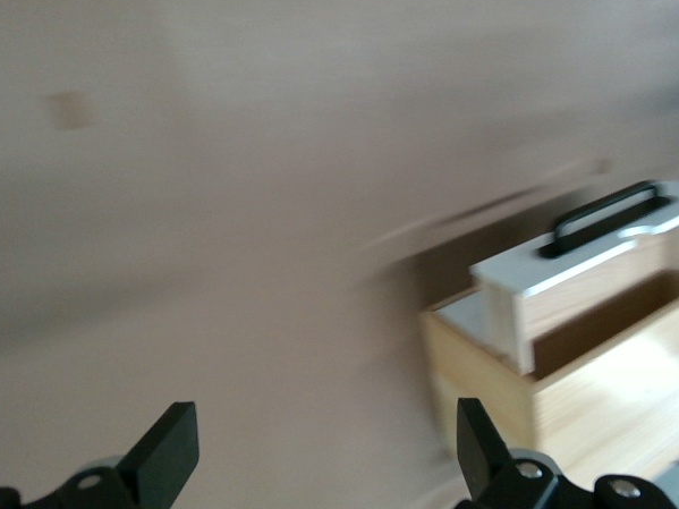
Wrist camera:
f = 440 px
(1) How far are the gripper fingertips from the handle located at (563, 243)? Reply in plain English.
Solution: The Euclidean distance from the gripper fingertips to the handle located at (563, 243) is 0.371 m.
